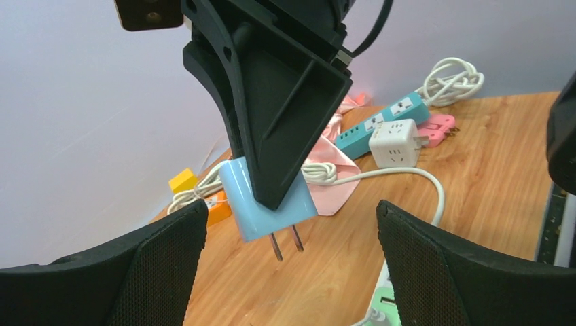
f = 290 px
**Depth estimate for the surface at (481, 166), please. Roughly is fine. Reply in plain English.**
The distance between the camera and the surface at (481, 166) comes out to 377mm.

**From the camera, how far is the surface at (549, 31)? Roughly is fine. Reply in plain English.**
The surface at (549, 31) appears at a camera distance of 423mm.

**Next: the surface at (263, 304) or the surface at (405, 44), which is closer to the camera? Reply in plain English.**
Comparing the surface at (263, 304) with the surface at (405, 44), the nearer to the camera is the surface at (263, 304).

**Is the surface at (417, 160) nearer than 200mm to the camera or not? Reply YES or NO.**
NO

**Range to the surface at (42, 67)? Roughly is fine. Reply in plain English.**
From where the picture was taken, the surface at (42, 67) is about 558mm away.

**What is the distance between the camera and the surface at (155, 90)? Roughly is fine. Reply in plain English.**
The depth at the surface at (155, 90) is 705mm.

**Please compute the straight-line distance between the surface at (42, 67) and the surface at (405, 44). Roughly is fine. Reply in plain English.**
distance from the surface at (42, 67) to the surface at (405, 44) is roughly 701mm

